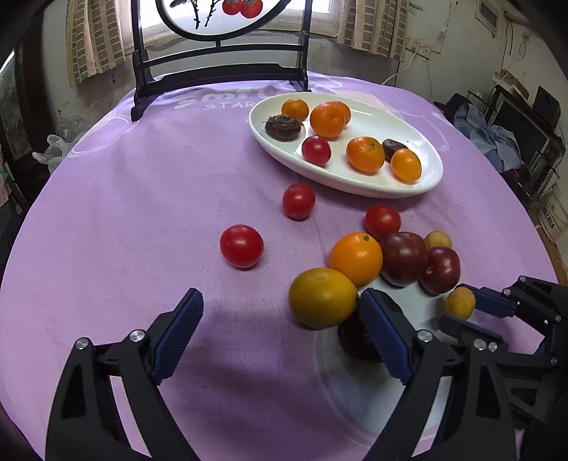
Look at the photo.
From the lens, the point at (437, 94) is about 0.869 metres away.
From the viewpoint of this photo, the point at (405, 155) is 0.200 metres away.
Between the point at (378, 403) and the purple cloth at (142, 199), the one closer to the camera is the point at (378, 403).
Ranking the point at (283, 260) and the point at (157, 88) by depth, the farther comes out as the point at (157, 88).
